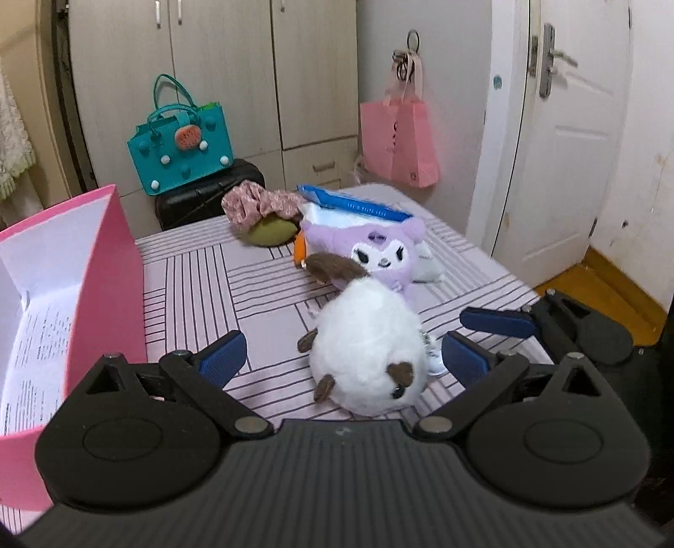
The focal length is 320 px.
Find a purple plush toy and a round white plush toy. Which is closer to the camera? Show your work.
Purple plush toy: at (379, 251), depth ≈ 24.5 cm
Round white plush toy: at (369, 354), depth ≈ 16.4 cm
Comparison: 16.4 < 24.5
Answer: round white plush toy
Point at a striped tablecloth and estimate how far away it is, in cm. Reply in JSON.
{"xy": [202, 287], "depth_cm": 30.7}
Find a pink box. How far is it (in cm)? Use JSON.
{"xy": [105, 270], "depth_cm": 19.0}
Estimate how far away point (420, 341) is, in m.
0.183
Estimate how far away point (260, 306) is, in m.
0.286
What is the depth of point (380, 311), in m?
0.180
